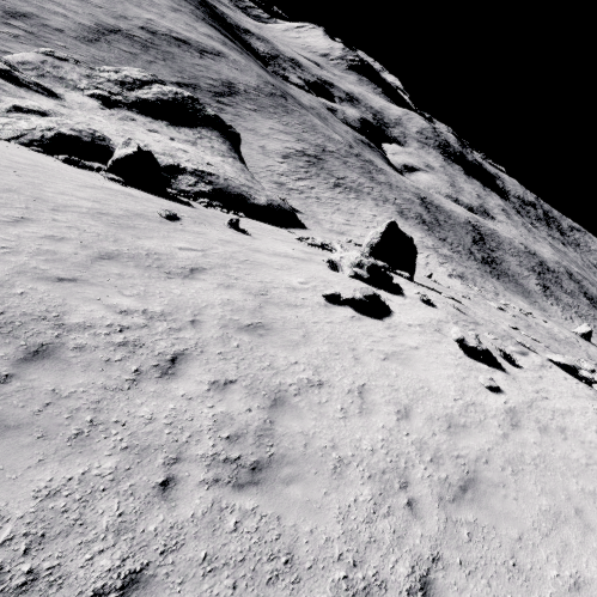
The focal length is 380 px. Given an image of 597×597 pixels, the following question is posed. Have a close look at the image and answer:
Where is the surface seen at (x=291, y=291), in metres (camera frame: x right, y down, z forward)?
(-0.20, -0.19, 12.37)

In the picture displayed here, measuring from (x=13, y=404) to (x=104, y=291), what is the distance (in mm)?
3550

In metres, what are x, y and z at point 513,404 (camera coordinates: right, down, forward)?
(5.91, 2.92, 9.93)

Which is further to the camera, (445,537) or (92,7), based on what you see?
(92,7)

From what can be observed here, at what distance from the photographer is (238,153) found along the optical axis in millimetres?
40059

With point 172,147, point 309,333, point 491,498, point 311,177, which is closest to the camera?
point 491,498

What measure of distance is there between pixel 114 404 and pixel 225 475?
6.92 feet

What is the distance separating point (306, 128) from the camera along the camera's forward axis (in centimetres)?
7837

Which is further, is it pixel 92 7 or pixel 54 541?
pixel 92 7

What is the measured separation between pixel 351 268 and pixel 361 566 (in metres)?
11.3

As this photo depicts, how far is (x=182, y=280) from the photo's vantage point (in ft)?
34.4

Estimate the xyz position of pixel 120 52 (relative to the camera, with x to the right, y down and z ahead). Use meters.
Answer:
(-24.95, -34.52, 59.08)

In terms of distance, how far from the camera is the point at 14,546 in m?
4.13

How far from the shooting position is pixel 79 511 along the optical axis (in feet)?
15.3

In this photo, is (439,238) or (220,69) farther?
(220,69)

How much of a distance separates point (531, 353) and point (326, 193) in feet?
142

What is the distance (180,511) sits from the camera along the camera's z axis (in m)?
5.07

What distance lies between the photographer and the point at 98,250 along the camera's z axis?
33.3 ft

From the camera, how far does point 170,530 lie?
483 cm

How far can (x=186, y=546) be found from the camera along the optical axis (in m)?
4.73

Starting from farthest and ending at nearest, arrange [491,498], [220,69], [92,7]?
[220,69] → [92,7] → [491,498]

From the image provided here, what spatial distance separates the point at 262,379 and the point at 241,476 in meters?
2.39

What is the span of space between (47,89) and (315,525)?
36446mm
